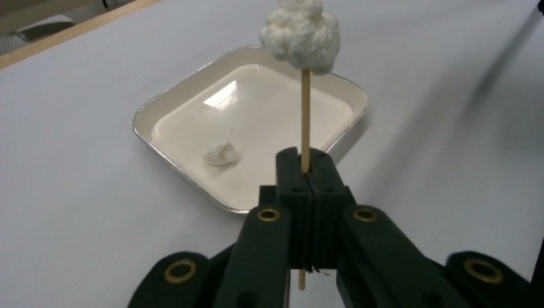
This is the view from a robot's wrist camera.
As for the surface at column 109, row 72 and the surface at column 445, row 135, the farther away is the surface at column 109, row 72.
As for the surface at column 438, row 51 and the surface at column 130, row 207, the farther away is the surface at column 438, row 51.
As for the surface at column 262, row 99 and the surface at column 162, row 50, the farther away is the surface at column 162, row 50.
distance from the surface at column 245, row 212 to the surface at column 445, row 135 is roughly 0.16 m
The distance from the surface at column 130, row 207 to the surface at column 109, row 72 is 0.19 m.
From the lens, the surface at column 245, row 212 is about 0.17 m away.
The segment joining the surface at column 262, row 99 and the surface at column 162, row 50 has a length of 0.16 m.
